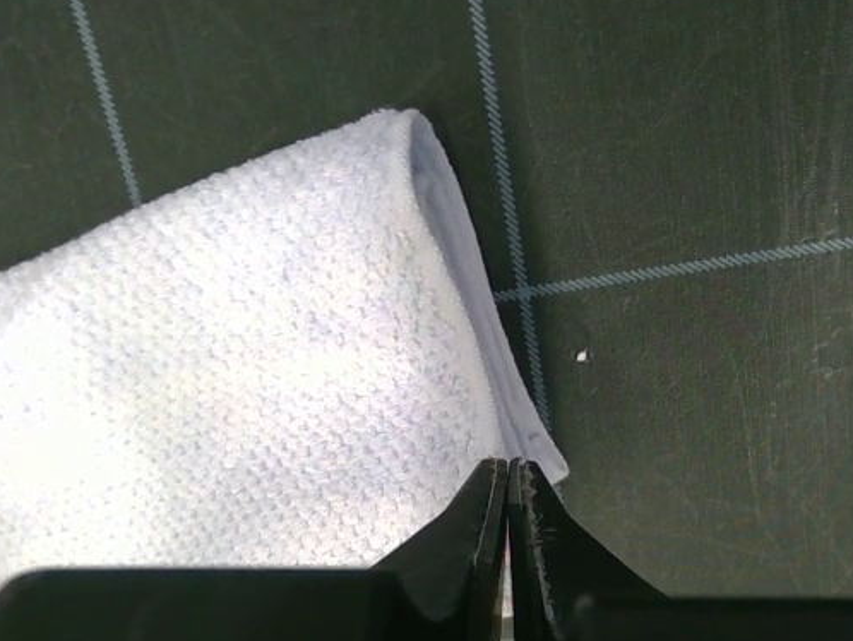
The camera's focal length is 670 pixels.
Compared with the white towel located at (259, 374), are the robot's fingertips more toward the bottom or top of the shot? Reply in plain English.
The robot's fingertips are nearer the bottom of the shot than the white towel located at (259, 374).
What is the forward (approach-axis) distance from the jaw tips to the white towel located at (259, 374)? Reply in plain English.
Looking down the gripper's axis, the fingertips are behind the white towel located at (259, 374) by 3.9 cm.
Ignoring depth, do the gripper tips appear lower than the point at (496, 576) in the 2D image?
No.
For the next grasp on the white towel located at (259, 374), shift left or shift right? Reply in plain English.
To center on the white towel located at (259, 374), the arm must translate left.
